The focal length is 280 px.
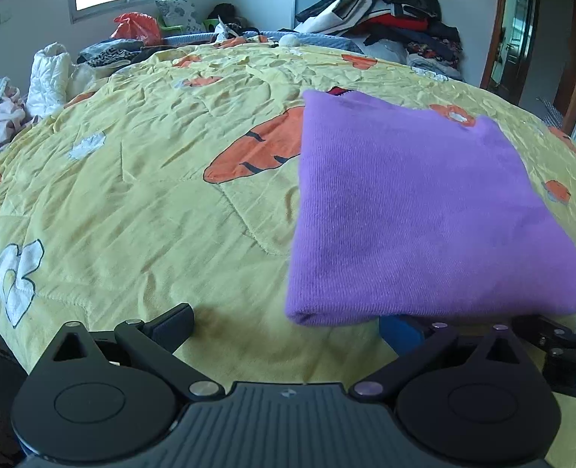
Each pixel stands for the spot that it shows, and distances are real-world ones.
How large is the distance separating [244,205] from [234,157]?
7.5 cm

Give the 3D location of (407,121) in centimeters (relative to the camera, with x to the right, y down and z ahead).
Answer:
(12.5, -11.9, 26.1)

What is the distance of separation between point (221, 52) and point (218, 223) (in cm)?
67.4

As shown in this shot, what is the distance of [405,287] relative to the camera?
13.7cm

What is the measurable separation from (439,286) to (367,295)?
44mm

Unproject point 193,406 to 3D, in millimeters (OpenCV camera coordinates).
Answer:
(-21, 38, 51)

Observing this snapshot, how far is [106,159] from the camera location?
0.284 metres

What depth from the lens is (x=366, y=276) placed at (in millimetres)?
142

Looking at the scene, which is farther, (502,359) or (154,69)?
(154,69)

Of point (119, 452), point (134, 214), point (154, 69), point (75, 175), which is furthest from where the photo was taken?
point (154, 69)

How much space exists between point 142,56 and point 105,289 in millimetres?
860

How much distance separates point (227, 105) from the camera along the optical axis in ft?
1.211

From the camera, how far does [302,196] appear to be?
182 mm

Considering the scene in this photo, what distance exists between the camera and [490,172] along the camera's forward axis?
0.668 feet

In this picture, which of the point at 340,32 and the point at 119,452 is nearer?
the point at 119,452

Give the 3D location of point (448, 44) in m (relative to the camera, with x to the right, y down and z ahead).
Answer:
(1.165, -1.395, 1.462)

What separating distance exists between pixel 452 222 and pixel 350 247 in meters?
0.079

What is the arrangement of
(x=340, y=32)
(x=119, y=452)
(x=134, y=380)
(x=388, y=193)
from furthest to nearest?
1. (x=340, y=32)
2. (x=388, y=193)
3. (x=134, y=380)
4. (x=119, y=452)

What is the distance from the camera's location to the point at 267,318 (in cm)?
15.5

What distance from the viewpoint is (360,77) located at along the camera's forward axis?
48.9cm

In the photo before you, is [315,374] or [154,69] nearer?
[315,374]

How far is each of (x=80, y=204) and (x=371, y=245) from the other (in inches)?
10.65

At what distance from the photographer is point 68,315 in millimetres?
148
